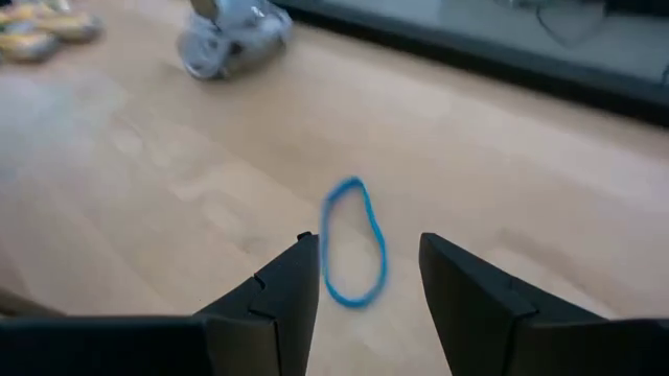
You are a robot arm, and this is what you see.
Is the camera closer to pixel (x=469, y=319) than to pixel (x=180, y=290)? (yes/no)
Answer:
yes
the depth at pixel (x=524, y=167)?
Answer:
198 mm
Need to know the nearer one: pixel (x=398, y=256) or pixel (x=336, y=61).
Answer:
pixel (x=398, y=256)
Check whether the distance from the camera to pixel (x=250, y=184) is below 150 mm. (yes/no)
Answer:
no
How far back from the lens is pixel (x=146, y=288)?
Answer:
183 mm
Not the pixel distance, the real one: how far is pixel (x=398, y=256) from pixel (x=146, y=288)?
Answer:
138 mm
